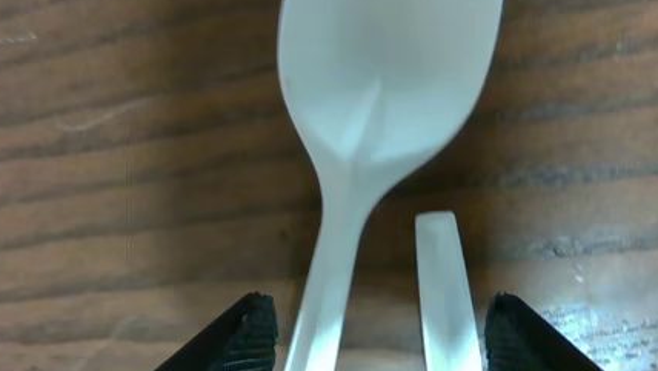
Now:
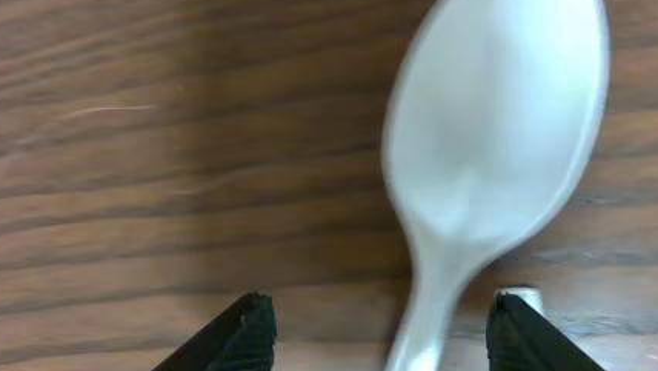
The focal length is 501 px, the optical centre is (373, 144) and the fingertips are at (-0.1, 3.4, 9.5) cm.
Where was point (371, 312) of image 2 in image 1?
[281, 246]
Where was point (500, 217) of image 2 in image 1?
[406, 137]
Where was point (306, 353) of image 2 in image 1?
[218, 294]
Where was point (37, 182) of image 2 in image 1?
out of view
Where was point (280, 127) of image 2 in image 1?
[171, 52]
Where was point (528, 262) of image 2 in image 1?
[439, 185]
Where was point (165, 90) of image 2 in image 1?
[45, 17]
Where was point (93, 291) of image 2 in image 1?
out of view
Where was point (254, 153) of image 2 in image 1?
[146, 82]
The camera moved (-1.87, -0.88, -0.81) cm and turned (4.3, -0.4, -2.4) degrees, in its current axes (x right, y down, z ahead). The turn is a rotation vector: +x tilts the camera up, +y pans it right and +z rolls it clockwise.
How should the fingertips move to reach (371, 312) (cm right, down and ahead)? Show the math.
Same point in image 1: (281, 246)
Lens distortion: small
With the camera's turn undone = (281, 246) rotated by (-4.3, 0.4, 2.4) degrees = (278, 282)
Parallax in x = 278 − 371 = -93 px
Pixels from centre = 278 − 373 = -95 px
Depth = (focal length × move right − pixels from centre × move ahead) / parallax = (501 × (-1.87) − (-95) × (-0.81)) / (-93) = (-936.87 − 76.95) / (-93) = -1013.82 / (-93) = 10.9 cm
Right of the camera = (x − centre x) × depth / focal length = (371 − 373) × 10.9 / 501 = 0.0 cm
Down from the camera = (y − centre y) × depth / focal length = (312 − 144) × 10.9 / 501 = 3.7 cm
Offset = (right, down, depth) − fingertips = (0.0, 3.7, 10.9) − (-0.1, 3.4, 9.5) = (0.1, 0.3, 1.4) cm
Would closing now pinch that exact spot? maybe
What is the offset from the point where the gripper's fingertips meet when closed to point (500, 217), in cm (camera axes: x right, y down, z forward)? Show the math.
Same point in image 1: (406, 137)
Lens distortion: small
With the camera's turn undone = (406, 137) rotated by (-4.3, 0.4, 2.4) degrees = (409, 176)
Parallax in x = 409 − 500 = -91 px
Pixels from centre = 409 − 373 = 36 px
Depth = (focal length × move right − pixels from centre × move ahead) / parallax = (501 × (-1.87) − 36 × (-0.81)) / (-91) = (-936.87 − (-29.16)) / (-91) = -907.71 / (-91) = 10.0 cm
Right of the camera = (x − centre x) × depth / focal length = (500 − 373) × 10.0 / 501 = 2.5 cm
Down from the camera = (y − centre y) × depth / focal length = (217 − 144) × 10.0 / 501 = 1.5 cm
Offset = (right, down, depth) − fingertips = (2.5, 1.5, 10.0) − (-0.1, 3.4, 9.5) = (2.6, -1.9, 0.5) cm
Would closing now pinch that exact spot? maybe
